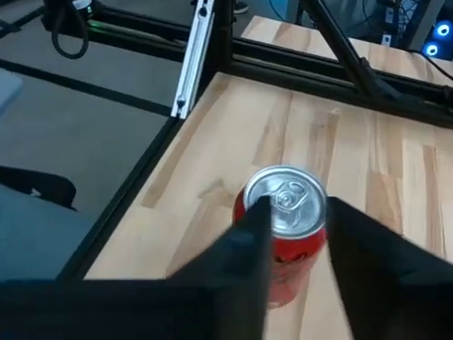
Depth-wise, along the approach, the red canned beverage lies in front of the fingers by 9.5cm.
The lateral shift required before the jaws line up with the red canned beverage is 0.5cm left.
